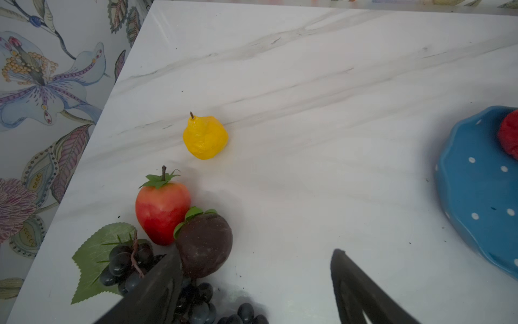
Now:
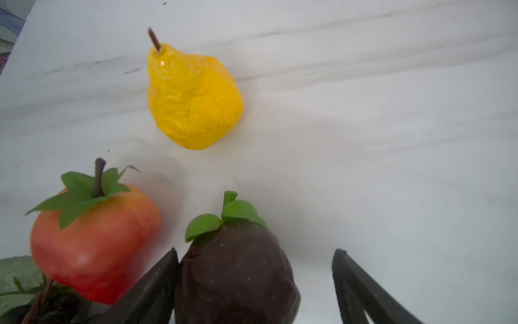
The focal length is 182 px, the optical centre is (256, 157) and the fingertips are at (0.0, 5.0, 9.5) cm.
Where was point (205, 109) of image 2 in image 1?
[211, 138]
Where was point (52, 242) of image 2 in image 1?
[147, 200]
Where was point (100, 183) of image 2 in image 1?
[164, 176]
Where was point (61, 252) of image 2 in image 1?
[152, 204]
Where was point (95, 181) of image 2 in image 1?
[162, 175]
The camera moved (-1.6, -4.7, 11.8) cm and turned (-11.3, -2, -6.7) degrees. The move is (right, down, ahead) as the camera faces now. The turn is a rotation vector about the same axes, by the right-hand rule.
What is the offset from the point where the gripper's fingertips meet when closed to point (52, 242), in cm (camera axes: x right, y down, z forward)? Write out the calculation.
In image 1: (147, 200)
Lens distortion: small
Without the rotation = (147, 200) rotated by (11.3, 2, 6.7) degrees = (155, 151)
Parallax in x = 155 - 52 = 103 px
Pixels from centre = 155 - 256 = -101 px
Depth = (focal length * move right - pixels from centre * move ahead) / parallax = (182 * (-1.6) - (-101) * 11.8) / 103 = (-291.2 - (-1191.8)) / 103 = 900.6 / 103 = 8.7 cm
Right of the camera: about -9.8 cm
Down from the camera: about 3.8 cm
From the fingertips = (right, down, depth) - fingertips = (-9.8, 3.8, 8.7) - (0.0, 5.0, 9.5) = (-9.8, -1.2, -0.8) cm
Between the fingers? no
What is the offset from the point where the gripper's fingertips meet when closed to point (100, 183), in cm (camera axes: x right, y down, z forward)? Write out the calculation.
In image 1: (164, 176)
Lens distortion: small
Without the rotation = (164, 176) rotated by (11.3, 2, 6.7) degrees = (172, 130)
Parallax in x = 172 - 100 = 72 px
Pixels from centre = 172 - 256 = -84 px
Depth = (focal length * move right - pixels from centre * move ahead) / parallax = (182 * (-1.6) - (-84) * 11.8) / 72 = (-291.2 - (-991.2)) / 72 = 700 / 72 = 9.7 cm
Right of the camera = (x - centre x) * depth / focal length = (100 - 256) * 9.7 / 182 = -8.3 cm
Down from the camera = (y - centre y) * depth / focal length = (183 - 157) * 9.7 / 182 = 1.4 cm
From the fingertips = (right, down, depth) - fingertips = (-8.3, 1.4, 9.7) - (0.0, 5.0, 9.5) = (-8.3, -3.6, 0.2) cm
Between the fingers? no
